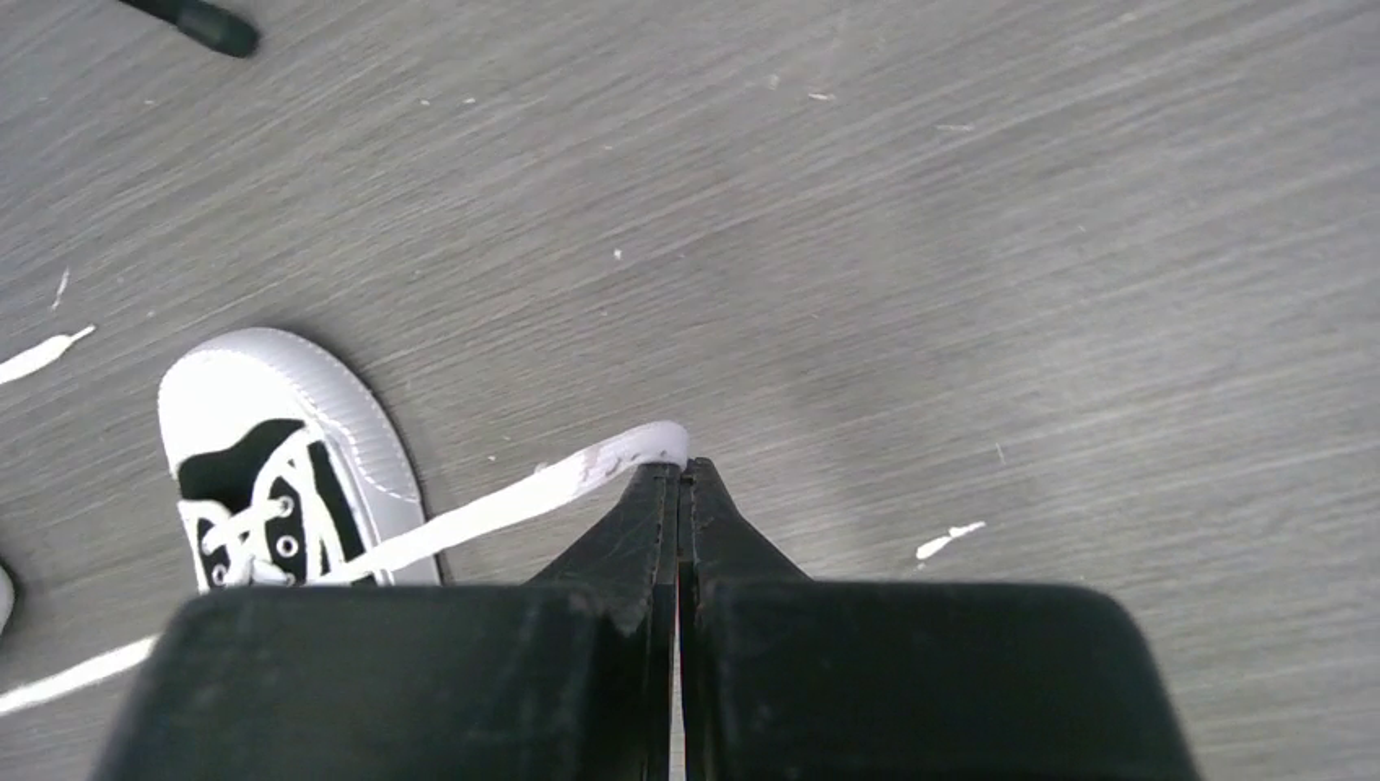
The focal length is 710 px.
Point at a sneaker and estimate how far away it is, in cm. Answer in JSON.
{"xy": [290, 467], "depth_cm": 28.0}
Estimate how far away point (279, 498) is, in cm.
28.0
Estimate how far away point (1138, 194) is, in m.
0.23
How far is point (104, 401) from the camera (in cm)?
36.1
